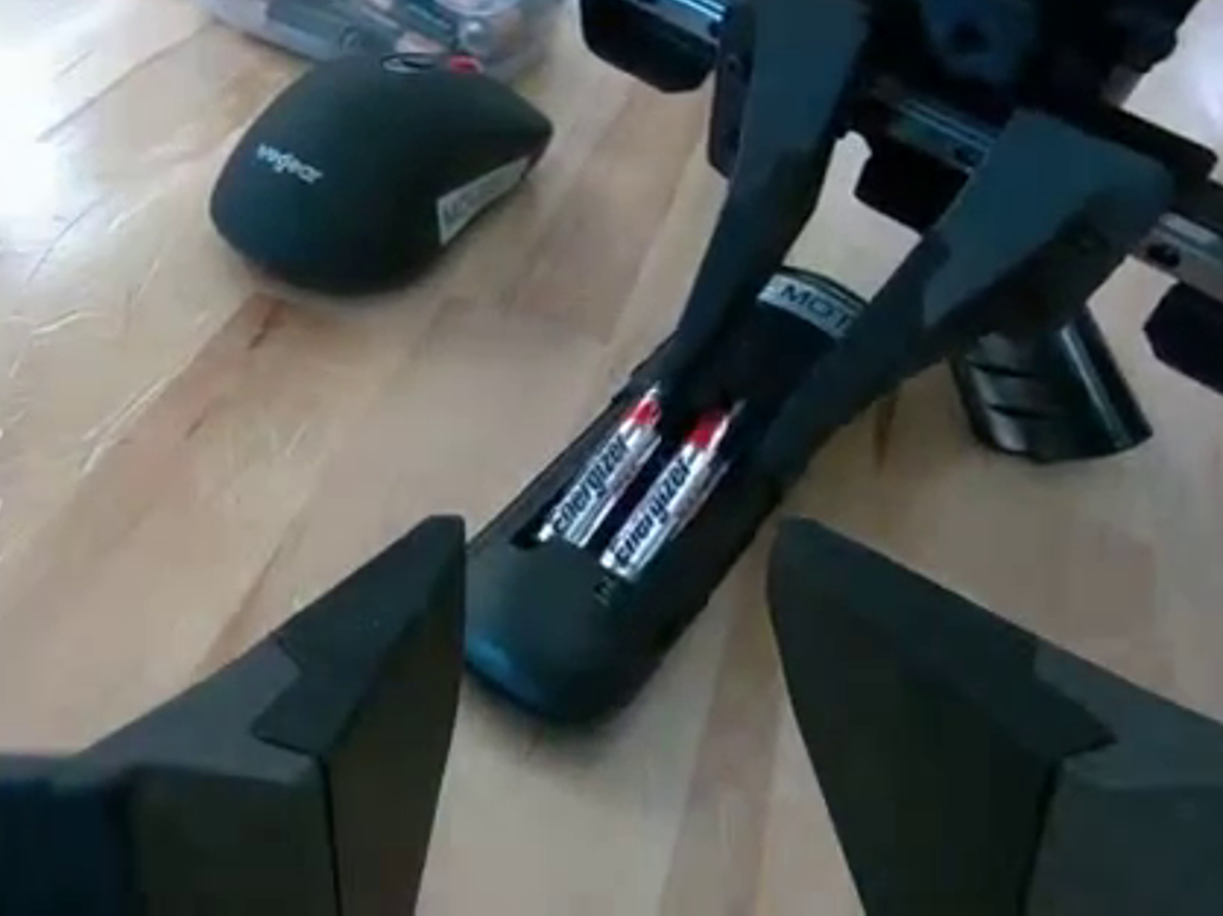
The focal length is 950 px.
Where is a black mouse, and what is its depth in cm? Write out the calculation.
Position in the image: (381, 156)
Endpoints: (292, 86), (449, 243)
Size in the image = √((449 − 292)² + (243 − 86)²) = 222 px
Physical size ≈ 5.7 cm
Depth = focal length × physical size / size in the image = 950 × 5.7 / 222 = 24.4 cm
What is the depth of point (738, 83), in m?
0.197
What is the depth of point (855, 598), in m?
0.084
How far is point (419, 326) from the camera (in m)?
0.239
